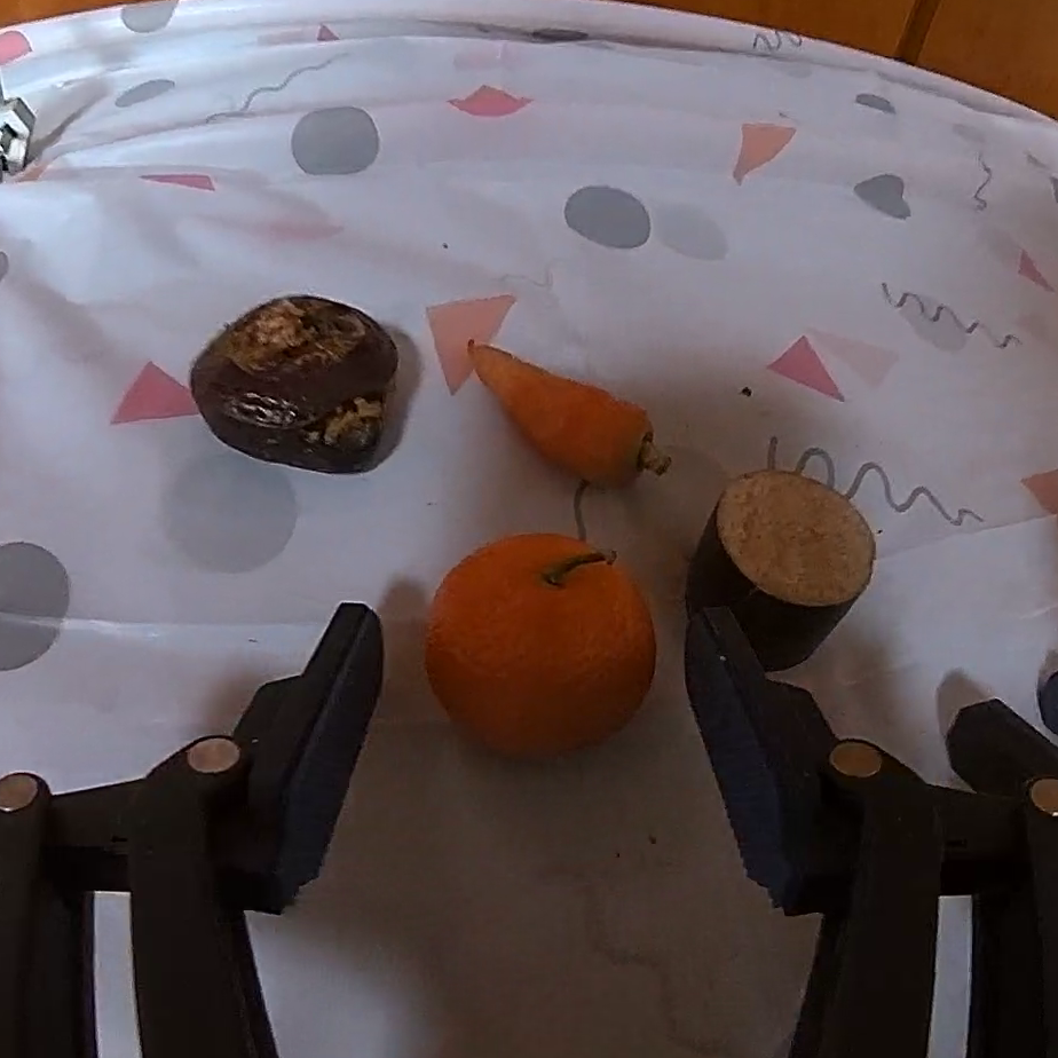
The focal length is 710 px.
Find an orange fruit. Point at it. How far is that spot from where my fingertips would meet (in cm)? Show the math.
Where the fingertips would meet: at (529, 616), depth ~ 13.1 cm
Orange fruit: at (539, 649), depth ~ 10.4 cm
Ahead = object depth - fingertip depth = 10.4 - 13.1 = -2.7 cm
Right of the fingertips ~ 0.2 cm
Down from the fingertips ~ -0.2 cm
Total distance = sqrt(ahead**2 + right**2 + down**2) = sqrt((-2.7)**2 + 0.2**2 + (-0.2)**2) = 2.7 cm
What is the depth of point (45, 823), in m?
0.059
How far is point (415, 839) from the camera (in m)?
0.106
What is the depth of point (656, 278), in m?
0.221
